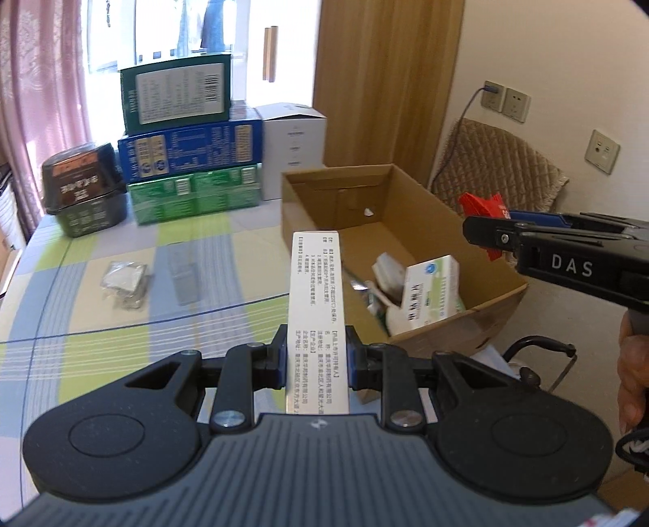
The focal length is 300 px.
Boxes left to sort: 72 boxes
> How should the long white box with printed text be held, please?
Please grip it gently by its sides so that the thin carton isn't crushed.
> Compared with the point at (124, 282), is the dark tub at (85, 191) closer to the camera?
no
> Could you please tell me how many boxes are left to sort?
There are 72 boxes left to sort.
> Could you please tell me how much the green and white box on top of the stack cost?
I'm sorry, but I can't tell its price from the photo.
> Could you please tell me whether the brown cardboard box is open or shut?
It is open.
